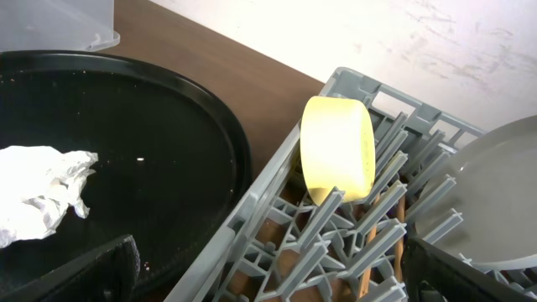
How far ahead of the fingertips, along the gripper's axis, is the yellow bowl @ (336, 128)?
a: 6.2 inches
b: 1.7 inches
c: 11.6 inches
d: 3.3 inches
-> a: 6.2 inches
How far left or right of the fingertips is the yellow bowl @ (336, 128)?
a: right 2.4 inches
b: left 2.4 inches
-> a: right 2.4 inches
